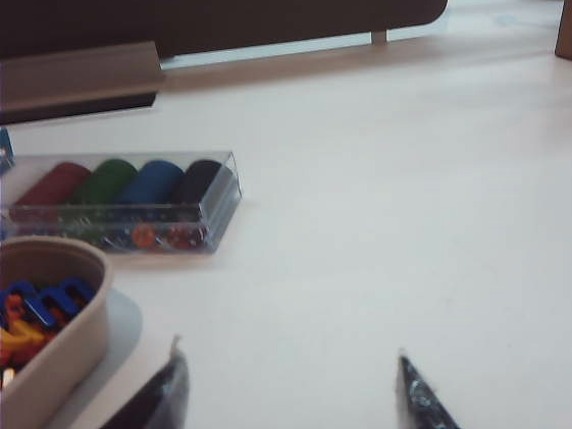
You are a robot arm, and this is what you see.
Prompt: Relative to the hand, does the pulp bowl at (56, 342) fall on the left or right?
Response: Left

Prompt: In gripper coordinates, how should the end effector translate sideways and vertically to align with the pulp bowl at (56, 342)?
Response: Left 12 cm and down 10 cm

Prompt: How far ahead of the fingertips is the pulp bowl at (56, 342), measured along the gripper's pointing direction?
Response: 8 cm

